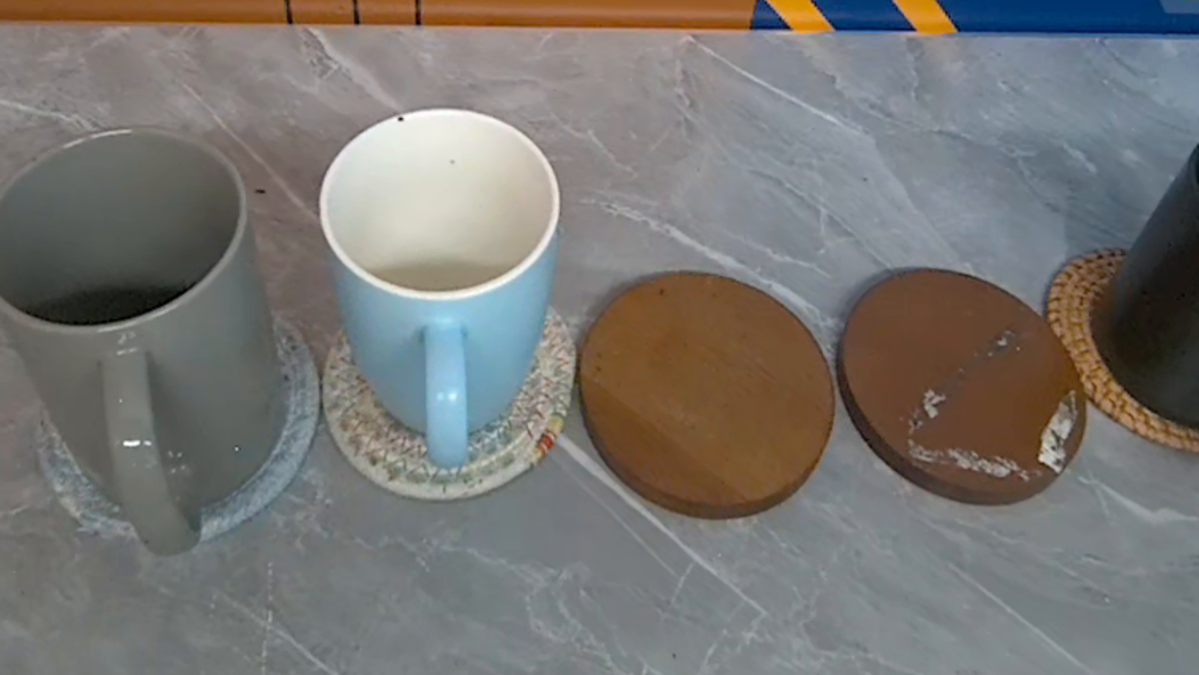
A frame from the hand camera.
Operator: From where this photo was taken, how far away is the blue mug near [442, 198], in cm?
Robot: It's about 41.8 cm away.
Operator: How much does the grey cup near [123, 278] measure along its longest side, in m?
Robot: I'd guess 0.129 m.
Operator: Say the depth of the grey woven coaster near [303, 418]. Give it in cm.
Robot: Its depth is about 42.9 cm.
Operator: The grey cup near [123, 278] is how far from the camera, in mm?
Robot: The camera is 391 mm from the grey cup near [123, 278].
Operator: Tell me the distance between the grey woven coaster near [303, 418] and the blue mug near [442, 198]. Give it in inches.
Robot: About 4.0 in, straight-line.
